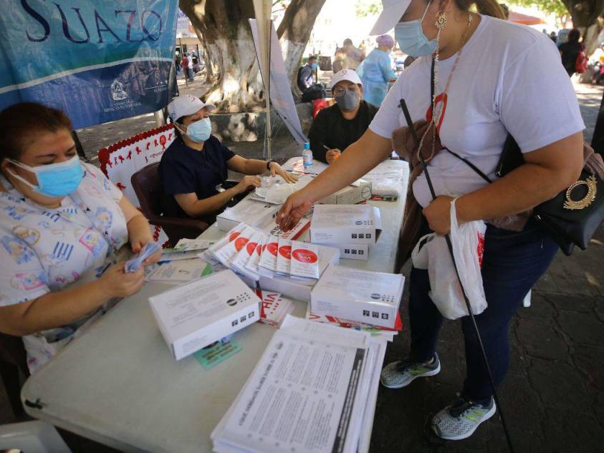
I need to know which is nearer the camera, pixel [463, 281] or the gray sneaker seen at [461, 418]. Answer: Pixel [463, 281] is the nearer one.
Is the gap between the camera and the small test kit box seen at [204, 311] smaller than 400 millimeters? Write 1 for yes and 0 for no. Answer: 0
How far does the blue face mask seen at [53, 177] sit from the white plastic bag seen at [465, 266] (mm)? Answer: Around 956 millimeters.
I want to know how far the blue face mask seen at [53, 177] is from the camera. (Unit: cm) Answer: Around 100 centimeters.
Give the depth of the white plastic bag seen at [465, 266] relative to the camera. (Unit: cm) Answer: Around 95 centimeters.
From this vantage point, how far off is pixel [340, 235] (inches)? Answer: Around 45 inches.
